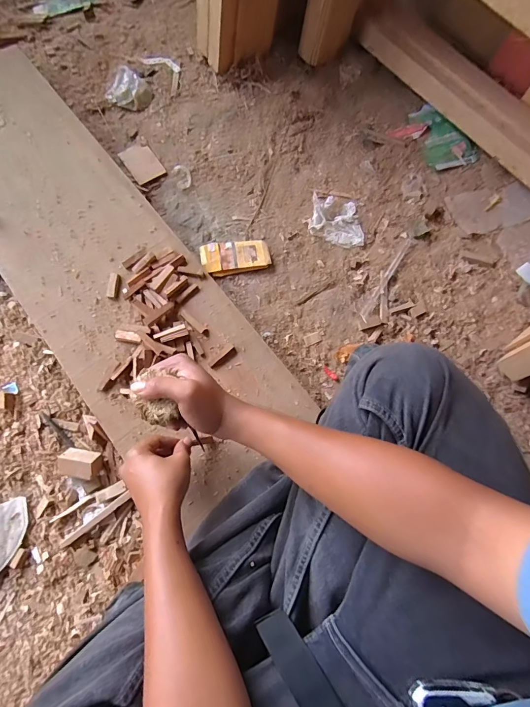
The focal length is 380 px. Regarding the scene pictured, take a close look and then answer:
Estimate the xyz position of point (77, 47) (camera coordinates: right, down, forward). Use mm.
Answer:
(-422, -689, 858)

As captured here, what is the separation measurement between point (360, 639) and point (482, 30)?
106.5 centimetres

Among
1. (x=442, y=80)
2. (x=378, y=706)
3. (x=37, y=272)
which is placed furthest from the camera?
(x=442, y=80)

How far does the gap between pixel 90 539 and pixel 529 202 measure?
980mm

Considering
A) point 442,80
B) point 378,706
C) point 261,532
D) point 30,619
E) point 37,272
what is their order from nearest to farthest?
point 378,706
point 261,532
point 30,619
point 37,272
point 442,80

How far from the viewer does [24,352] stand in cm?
65.6

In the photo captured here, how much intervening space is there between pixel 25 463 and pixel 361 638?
54.9cm

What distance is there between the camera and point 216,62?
0.798 metres

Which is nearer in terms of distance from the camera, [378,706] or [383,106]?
[378,706]

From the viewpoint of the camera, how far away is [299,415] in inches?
23.35

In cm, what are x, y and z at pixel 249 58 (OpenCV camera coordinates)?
(-3.3, -62.3, 80.8)

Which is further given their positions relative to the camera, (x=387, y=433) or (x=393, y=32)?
(x=393, y=32)

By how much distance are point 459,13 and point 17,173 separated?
0.941m

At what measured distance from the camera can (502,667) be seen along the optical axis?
0.342 metres

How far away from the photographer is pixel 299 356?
2.156 feet

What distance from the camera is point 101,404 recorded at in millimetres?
585

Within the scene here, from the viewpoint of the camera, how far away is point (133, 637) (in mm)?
383

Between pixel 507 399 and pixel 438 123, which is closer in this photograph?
pixel 507 399

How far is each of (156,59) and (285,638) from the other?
1084 millimetres

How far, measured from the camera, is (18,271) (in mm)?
644

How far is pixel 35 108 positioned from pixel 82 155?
147mm

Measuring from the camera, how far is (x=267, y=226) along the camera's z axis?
0.731m

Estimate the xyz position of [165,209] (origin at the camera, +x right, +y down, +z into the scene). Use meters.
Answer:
(-0.198, -0.285, 0.757)
